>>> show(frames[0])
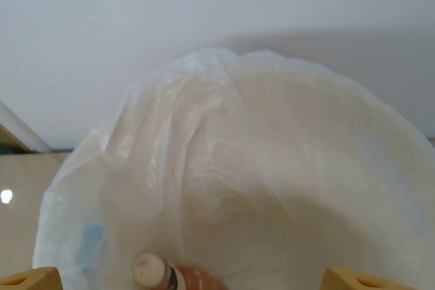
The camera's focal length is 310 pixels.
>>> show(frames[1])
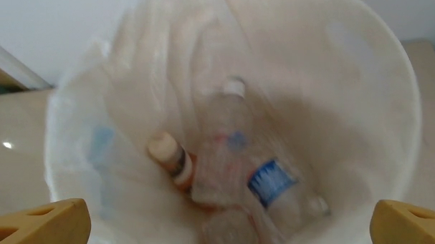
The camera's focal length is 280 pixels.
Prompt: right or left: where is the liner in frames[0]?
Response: Left.

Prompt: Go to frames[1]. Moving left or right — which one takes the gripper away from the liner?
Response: Left.

